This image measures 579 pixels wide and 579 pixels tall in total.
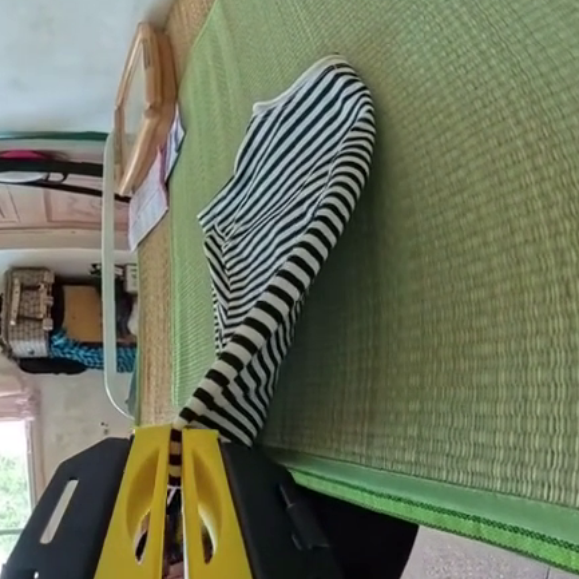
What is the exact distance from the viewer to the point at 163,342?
866 millimetres

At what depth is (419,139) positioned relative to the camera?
0.307m

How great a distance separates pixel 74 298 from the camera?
253.0 cm

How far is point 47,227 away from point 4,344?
0.889 meters

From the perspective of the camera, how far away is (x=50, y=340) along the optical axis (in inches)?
92.64

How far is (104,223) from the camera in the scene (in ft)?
3.865

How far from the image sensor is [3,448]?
8.250 ft

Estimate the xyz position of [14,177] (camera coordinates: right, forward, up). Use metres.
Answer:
(-1.043, 1.294, 0.560)

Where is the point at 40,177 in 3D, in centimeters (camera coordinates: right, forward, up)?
(-94.6, 134.7, 54.3)

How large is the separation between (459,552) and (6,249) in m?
2.726

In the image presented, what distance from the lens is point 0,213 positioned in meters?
1.769

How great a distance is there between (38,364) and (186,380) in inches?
104.20

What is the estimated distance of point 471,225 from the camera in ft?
0.860

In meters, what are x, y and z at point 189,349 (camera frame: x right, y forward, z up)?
(-0.192, 0.706, -0.112)

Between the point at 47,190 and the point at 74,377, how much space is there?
1.939 metres

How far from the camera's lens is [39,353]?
2429 millimetres
